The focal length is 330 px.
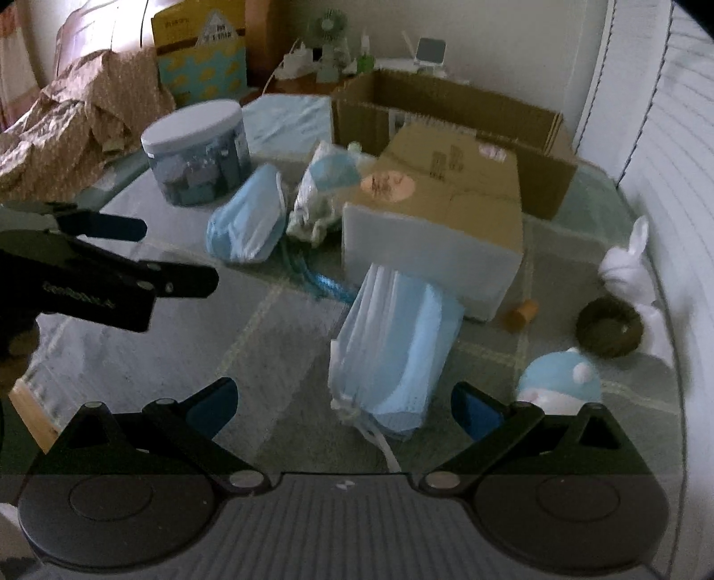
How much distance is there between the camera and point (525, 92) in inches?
26.91

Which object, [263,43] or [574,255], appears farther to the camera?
[263,43]

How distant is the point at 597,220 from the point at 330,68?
0.713m

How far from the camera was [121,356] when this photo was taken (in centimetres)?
17.8

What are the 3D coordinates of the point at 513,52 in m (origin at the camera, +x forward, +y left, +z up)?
(0.612, -0.453, 0.684)

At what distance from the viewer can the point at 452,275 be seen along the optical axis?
0.556ft

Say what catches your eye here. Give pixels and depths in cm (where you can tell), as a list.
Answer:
- white patterned pouch (325, 196): 20.3 cm
- white rabbit (629, 263): 16.3 cm
- closed tan box (441, 209): 16.0 cm
- dark ring (609, 328)
- blue-hatted figurine (557, 383): 12.1 cm

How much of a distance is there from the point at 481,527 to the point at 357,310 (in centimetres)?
12.6

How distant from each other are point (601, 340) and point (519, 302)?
6.2 cm

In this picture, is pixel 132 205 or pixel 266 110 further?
pixel 266 110

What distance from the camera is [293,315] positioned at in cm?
19.5

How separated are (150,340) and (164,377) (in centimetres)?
3.1

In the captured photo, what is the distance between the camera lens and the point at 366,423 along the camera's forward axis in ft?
0.454

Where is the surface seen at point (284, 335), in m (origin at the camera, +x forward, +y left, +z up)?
(0.187, 0.035, -0.016)

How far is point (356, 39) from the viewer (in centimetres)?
75.2

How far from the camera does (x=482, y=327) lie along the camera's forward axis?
188mm

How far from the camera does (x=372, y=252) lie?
18.0 centimetres

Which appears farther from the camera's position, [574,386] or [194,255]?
[194,255]
